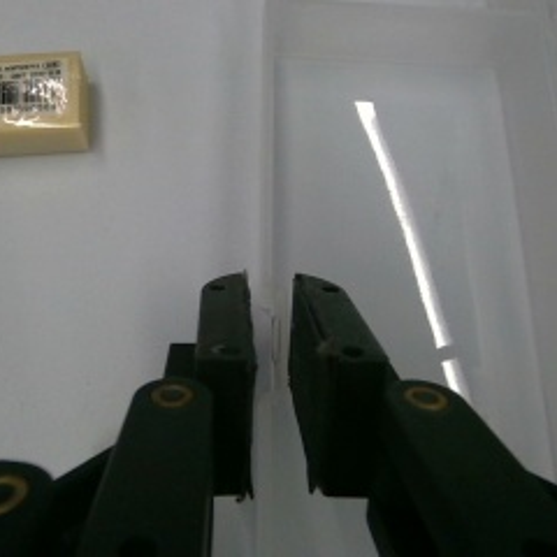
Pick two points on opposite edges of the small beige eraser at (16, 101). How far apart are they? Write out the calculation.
True size ≈ 2.4 cm
Endpoints: (14, 57), (19, 154)
Size in the image = √((19 − 14)² + (154 − 57)²) = 97 px
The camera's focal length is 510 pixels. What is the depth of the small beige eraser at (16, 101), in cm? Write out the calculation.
Distance from the camera = focal length × true size / size in the image = 510 × 2.4 / 97 = 12.6 cm
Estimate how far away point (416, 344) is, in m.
0.121
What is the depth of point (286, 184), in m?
0.132
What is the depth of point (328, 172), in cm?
13.4
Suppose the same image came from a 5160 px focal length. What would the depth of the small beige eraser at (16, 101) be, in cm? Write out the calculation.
Distance from the camera = focal length × true size / size in the image = 5160 × 2.4 / 97 = 127.7 cm
